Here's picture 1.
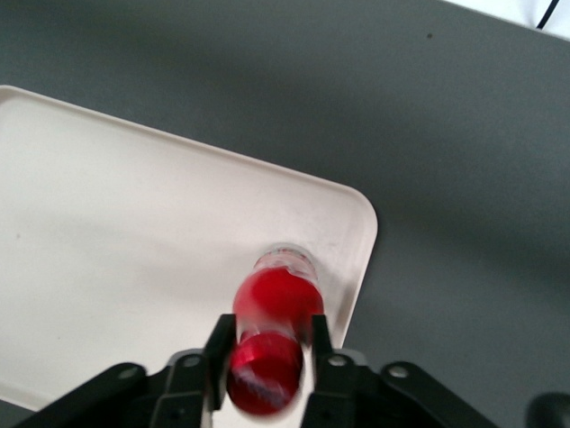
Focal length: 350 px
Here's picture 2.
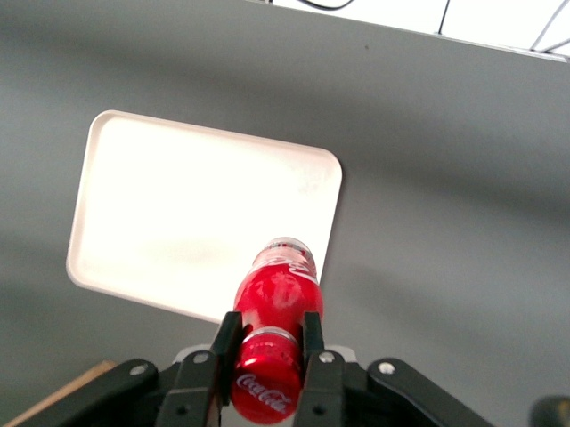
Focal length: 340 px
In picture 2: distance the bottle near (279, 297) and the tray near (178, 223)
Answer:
I get 36.6 cm.
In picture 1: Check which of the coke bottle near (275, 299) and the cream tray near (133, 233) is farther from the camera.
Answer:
The cream tray, by depth.
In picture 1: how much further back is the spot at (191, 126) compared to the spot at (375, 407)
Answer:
Roughly 21.6 cm.
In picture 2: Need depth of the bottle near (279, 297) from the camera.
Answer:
Maybe 15.4 cm.
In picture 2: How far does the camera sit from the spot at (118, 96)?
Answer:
Roughly 49.3 cm.
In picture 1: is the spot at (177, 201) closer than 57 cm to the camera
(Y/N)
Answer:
Y
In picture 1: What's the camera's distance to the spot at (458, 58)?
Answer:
Estimated at 30.1 cm.
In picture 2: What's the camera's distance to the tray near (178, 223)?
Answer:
The tray near (178, 223) sits about 48.6 cm away.
